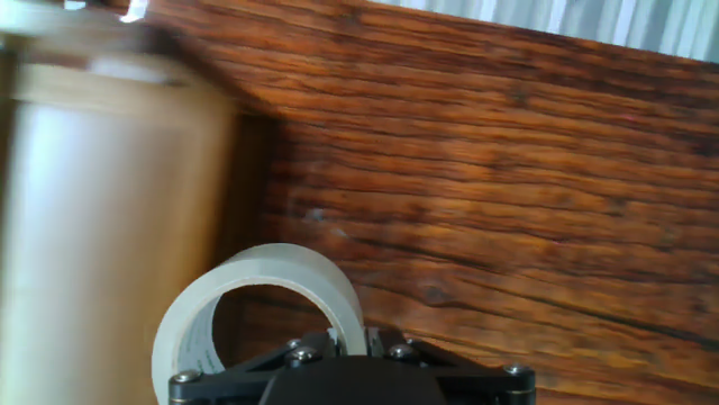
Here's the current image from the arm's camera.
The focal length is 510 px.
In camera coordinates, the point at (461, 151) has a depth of 589 millimeters.
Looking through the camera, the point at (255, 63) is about 568 millimeters away.
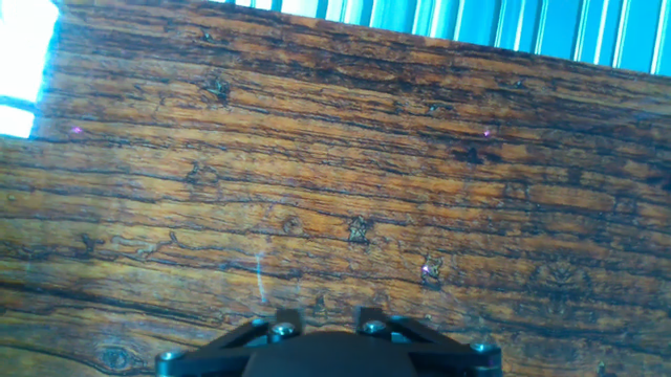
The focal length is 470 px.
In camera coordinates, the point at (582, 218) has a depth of 452 millimeters.
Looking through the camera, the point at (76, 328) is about 407 millimeters away.
